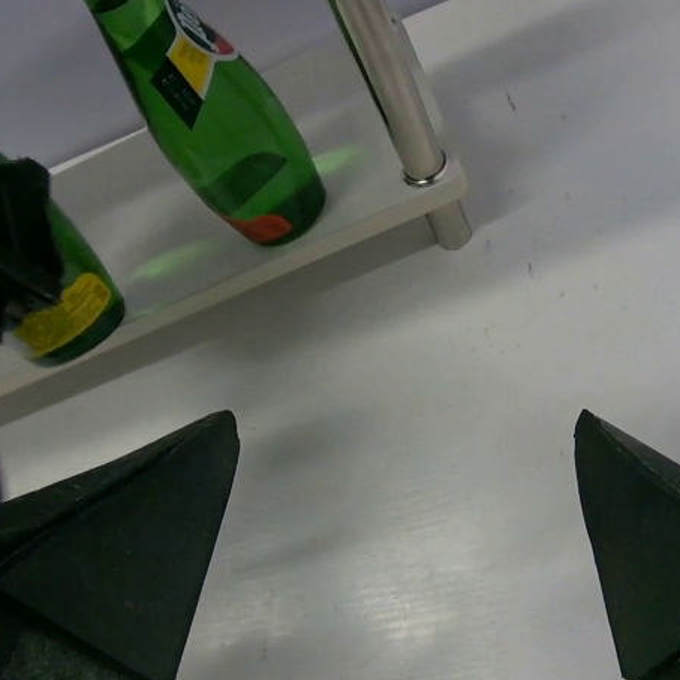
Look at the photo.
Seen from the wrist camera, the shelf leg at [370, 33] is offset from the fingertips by 0.020 m left.
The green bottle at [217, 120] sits 0.208 m from the gripper's fingertips.
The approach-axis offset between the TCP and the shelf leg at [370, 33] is 0.199 m.
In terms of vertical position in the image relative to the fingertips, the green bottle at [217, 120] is further up.
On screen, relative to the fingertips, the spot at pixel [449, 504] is lower.
